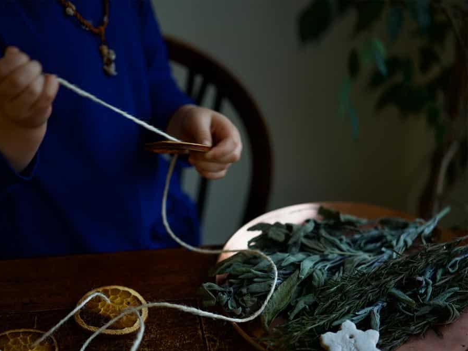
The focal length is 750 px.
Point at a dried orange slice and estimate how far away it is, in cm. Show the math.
Position in the image: (111, 310)
Edge pixels: (74, 314), (146, 307)
Size in the image = √((146 - 74)² + (314 - 307)²) = 72 px
Actual size ≈ 6.5 cm
Depth = focal length · actual size / size in the image = 750 · 6.5 / 72 = 67.7 cm
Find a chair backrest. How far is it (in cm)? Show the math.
Position in the image: (242, 110)
Edge pixels: (173, 37), (266, 208)
Size in the image = √((266 - 173)² + (208 - 37)²) = 195 px
Actual size ≈ 27.5 cm
Depth = focal length · actual size / size in the image = 750 · 27.5 / 195 = 105.8 cm
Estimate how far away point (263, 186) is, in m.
1.075
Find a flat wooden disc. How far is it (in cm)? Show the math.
Position in the image: (175, 147)
Edge pixels: (144, 147), (211, 147)
Size in the image = 211 - 144 = 67 px
Actual size ≈ 6.4 cm
Depth = focal length · actual size / size in the image = 750 · 6.4 / 67 = 71.6 cm
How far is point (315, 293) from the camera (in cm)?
68.8
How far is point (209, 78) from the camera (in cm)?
107.0
